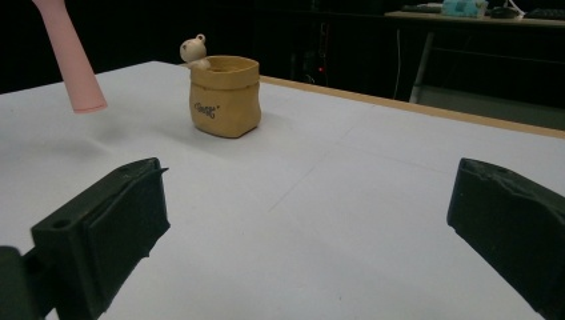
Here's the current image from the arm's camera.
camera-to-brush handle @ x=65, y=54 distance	27.0 centimeters
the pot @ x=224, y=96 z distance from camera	30.4 centimeters
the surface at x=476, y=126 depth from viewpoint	36.5 centimeters
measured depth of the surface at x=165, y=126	36.0 centimeters
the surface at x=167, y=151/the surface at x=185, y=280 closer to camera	the surface at x=185, y=280
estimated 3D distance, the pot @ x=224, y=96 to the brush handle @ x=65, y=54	15.0 centimeters
